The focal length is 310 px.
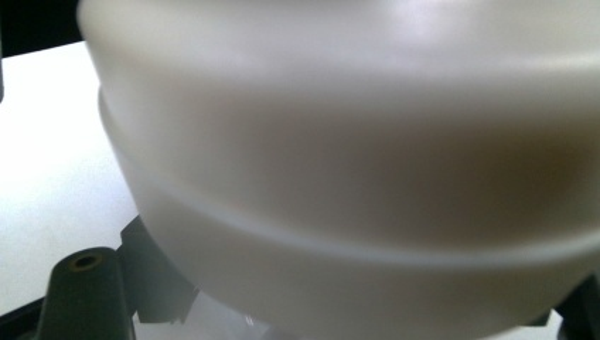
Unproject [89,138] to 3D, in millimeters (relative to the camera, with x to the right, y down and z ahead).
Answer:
(-144, -22, 210)

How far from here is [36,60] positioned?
312 millimetres

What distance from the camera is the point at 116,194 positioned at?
170 millimetres

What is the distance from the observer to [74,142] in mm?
206

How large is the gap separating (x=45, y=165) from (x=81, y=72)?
142mm

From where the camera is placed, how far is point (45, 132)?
0.705 feet

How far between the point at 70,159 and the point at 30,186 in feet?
0.084

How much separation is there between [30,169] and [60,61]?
0.183 meters

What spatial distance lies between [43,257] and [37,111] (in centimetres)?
15.4

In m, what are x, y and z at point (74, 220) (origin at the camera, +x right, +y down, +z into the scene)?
(-0.116, 0.026, 0.157)

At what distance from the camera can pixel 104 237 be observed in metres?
0.149

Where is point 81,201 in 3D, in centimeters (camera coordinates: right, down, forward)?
(-11.8, 1.8, 16.6)

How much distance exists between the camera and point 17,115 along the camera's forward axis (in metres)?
0.232

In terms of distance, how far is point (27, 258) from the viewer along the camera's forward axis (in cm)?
14.0

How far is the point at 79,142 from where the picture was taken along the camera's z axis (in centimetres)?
20.6

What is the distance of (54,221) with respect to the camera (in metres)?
0.156
